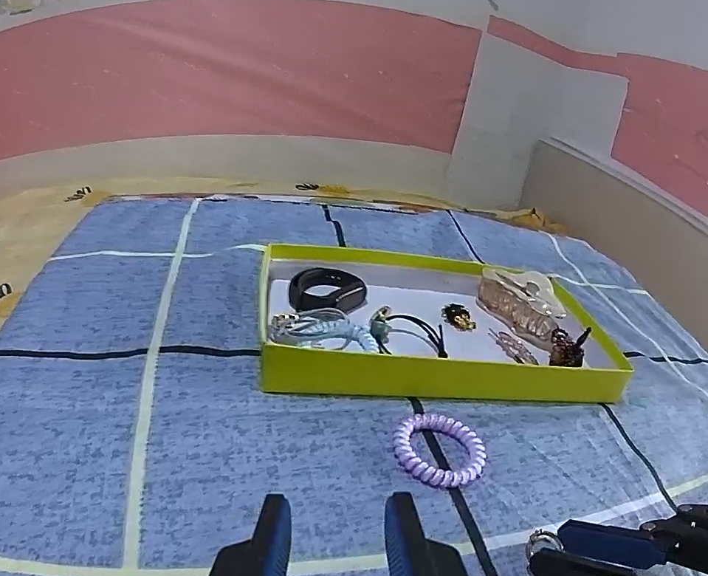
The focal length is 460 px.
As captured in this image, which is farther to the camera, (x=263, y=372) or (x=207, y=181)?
(x=207, y=181)

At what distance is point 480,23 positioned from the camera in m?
1.290

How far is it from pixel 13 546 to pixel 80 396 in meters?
0.104

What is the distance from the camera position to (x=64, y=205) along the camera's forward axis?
1.177m

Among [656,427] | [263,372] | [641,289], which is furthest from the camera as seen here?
[641,289]

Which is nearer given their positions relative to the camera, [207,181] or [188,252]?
[188,252]

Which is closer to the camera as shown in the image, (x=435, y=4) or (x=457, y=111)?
(x=435, y=4)

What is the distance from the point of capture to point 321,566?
0.166 metres

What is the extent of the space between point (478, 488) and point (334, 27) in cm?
138.2

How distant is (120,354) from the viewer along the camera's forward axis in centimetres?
26.7

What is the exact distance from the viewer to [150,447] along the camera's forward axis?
0.208 metres

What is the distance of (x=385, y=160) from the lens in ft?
4.875

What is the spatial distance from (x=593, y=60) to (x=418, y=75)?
1.994 ft

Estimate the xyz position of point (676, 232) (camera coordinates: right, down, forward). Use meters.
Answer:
(0.789, -0.186, 0.917)

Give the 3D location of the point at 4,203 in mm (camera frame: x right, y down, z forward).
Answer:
(-1134, -357, 1168)

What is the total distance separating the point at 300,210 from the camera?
0.538 metres

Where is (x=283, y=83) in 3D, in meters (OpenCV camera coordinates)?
(-0.207, -0.648, 1.304)

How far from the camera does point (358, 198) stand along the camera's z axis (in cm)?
146.6

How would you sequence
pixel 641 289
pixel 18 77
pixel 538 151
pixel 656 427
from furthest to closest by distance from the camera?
pixel 538 151, pixel 18 77, pixel 641 289, pixel 656 427

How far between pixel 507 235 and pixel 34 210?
1301 millimetres

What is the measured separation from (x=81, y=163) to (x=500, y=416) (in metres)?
1.484

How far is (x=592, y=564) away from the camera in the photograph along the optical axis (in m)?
0.147

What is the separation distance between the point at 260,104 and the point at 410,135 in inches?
19.23
